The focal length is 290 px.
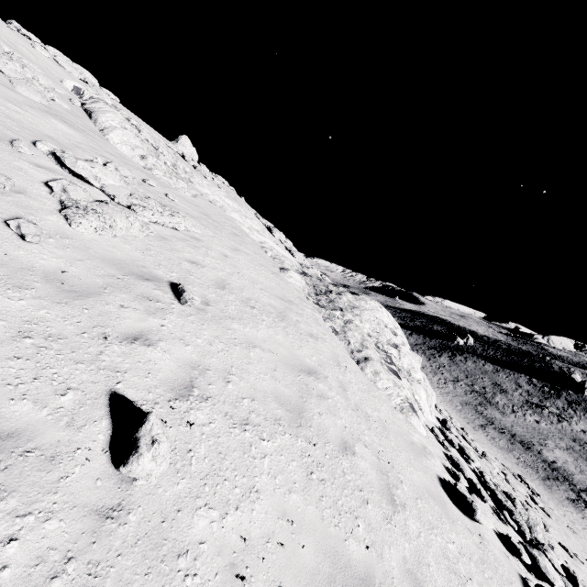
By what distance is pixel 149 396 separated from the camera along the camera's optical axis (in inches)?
153

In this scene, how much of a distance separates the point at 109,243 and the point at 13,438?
15.6ft

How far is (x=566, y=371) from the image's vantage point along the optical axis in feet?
201

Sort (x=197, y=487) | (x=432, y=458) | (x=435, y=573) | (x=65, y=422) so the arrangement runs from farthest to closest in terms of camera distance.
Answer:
1. (x=432, y=458)
2. (x=435, y=573)
3. (x=197, y=487)
4. (x=65, y=422)

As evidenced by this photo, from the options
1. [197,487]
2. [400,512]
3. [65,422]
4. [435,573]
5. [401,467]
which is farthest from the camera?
[401,467]

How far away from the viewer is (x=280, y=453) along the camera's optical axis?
4.48 metres

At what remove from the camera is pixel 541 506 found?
63.0 feet

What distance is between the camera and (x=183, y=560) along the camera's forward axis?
8.79 ft

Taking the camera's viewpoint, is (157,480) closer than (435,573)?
Yes

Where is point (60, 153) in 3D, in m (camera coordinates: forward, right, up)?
(8.01, -6.34, 3.82)

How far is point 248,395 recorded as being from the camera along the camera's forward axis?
5.12 m

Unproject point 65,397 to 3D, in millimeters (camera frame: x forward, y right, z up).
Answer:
(3217, -2498, -1141)

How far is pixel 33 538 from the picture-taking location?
7.30 feet

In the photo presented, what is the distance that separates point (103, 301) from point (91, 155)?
8488 millimetres

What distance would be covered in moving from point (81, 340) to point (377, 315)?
1355cm

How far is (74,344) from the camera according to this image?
3.83 meters

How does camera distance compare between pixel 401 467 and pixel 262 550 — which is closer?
pixel 262 550

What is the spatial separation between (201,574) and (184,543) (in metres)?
0.29

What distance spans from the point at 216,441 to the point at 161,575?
4.96 ft

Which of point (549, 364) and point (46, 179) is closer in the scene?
point (46, 179)

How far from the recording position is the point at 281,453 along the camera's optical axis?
4492 mm

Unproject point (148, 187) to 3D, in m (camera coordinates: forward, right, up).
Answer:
(11.53, -5.71, 4.16)

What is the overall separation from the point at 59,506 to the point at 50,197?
6559mm
